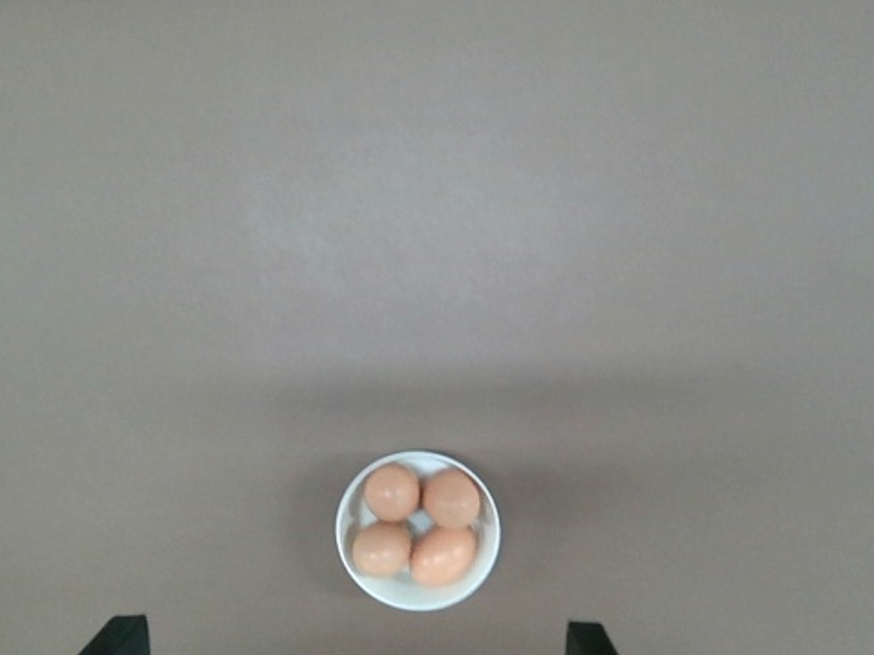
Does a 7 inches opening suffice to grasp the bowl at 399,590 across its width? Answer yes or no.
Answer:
yes
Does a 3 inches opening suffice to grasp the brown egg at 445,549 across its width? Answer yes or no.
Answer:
yes
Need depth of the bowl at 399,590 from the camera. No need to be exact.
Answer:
about 53 centimetres
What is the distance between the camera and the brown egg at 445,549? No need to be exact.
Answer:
about 52 centimetres
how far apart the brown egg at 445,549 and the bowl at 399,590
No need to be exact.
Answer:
about 5 centimetres
